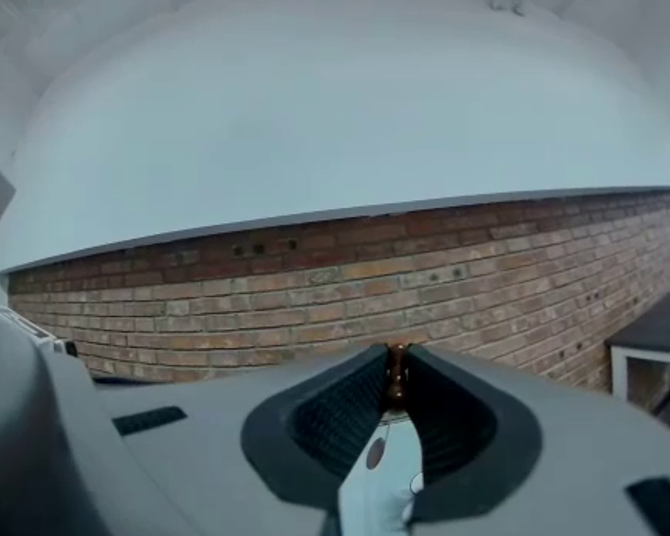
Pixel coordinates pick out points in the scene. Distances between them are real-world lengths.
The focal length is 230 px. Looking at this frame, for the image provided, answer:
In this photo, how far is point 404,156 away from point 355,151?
151mm

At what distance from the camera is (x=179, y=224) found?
688 mm

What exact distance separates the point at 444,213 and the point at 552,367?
0.732 m

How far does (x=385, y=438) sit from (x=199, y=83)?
4.736 feet

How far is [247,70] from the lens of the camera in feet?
2.435

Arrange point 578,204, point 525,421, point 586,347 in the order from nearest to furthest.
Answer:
point 525,421
point 586,347
point 578,204

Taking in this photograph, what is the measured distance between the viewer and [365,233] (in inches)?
29.58

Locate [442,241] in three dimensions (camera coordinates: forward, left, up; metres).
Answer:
(0.716, -0.359, 0.086)

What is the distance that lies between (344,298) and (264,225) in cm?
33.1

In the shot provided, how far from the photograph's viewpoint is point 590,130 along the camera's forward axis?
1.736 ft

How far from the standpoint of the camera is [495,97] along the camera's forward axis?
60.4 centimetres

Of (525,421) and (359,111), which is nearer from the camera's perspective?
(525,421)

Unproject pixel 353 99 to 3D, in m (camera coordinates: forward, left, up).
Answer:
(0.667, -0.037, 0.567)

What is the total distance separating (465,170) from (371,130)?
1.071 feet

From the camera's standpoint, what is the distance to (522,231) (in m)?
0.677

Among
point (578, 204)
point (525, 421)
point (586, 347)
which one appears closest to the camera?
point (525, 421)

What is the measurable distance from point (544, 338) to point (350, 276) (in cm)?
75.2

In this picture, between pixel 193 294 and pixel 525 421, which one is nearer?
pixel 525 421

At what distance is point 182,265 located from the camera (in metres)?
0.822

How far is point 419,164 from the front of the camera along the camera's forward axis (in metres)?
0.613

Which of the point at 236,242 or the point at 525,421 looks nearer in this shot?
the point at 525,421

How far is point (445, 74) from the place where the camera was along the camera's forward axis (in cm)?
64.0

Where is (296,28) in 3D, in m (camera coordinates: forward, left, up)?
(0.752, 0.248, 1.056)
